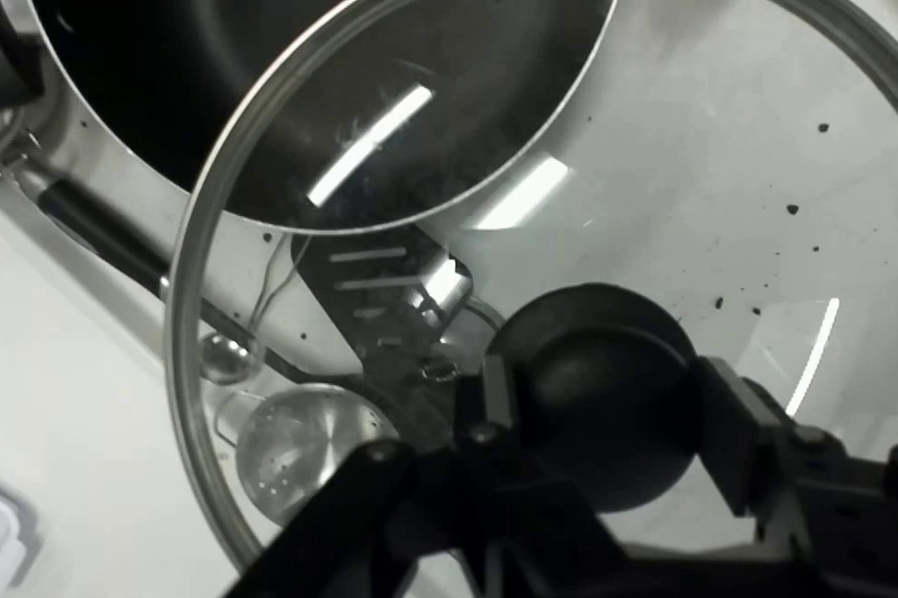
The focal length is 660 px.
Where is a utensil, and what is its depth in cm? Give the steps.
Position in the image: (303, 430)
Edge pixels: (242, 486), (360, 396)
Span in the image = √((360 − 242)² + (486 − 396)²) = 148 px
Physical span ≈ 9.3 cm
Distance from the camera = focal length × physical span / span in the image = 660 × 9.3 / 148 = 41.5 cm
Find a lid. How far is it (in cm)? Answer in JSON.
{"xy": [740, 178], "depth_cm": 37.1}
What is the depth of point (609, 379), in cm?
15.4
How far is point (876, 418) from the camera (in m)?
0.400
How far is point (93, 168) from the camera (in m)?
0.403
